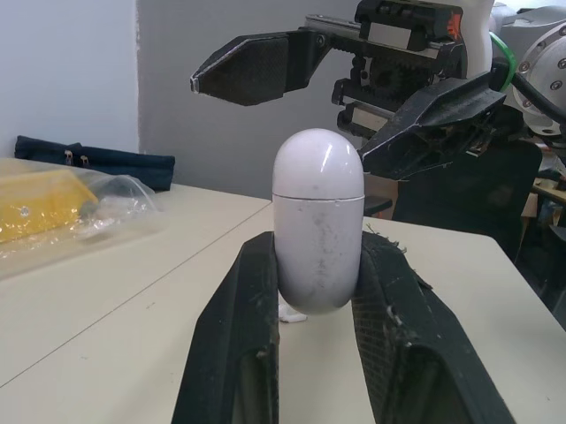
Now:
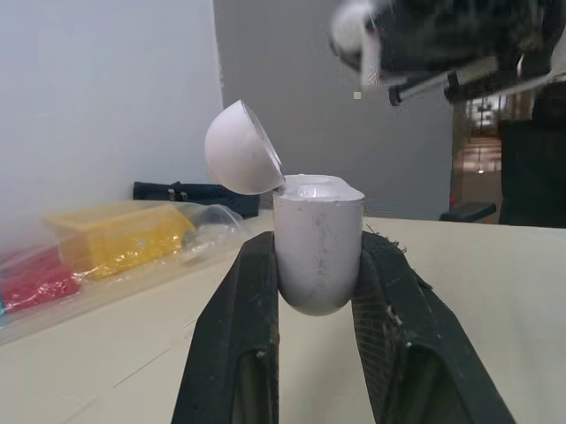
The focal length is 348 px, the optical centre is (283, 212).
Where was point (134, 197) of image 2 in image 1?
[17, 155]
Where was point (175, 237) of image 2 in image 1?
[73, 210]
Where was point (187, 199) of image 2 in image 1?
[88, 164]
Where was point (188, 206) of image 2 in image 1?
[91, 174]
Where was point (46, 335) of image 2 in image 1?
out of view
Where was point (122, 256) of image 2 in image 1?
[0, 228]
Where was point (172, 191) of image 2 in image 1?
[69, 153]
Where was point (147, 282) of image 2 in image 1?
[34, 261]
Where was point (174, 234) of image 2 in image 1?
[72, 206]
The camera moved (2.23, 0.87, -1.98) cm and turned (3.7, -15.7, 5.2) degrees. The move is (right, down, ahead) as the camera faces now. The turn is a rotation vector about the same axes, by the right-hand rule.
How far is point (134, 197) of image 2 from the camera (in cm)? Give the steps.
Match in image 1: (17, 155)
Lens distortion: small
Corrected for the turn = (17, 155) rotated by (-3.7, 15.7, -5.2) degrees = (143, 201)
Shift in x = 143 − 134 = 9 px, too small to triangulate
Estimated depth ≈ 72.8 cm
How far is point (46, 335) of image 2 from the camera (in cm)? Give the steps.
Match in image 1: out of view, so can't triangulate
Estimated depth ≈ 33.8 cm
